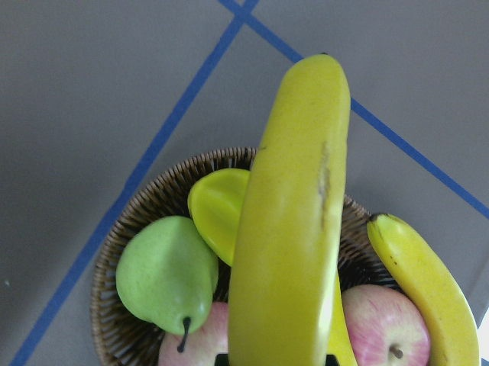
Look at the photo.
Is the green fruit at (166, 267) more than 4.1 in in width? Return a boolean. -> False
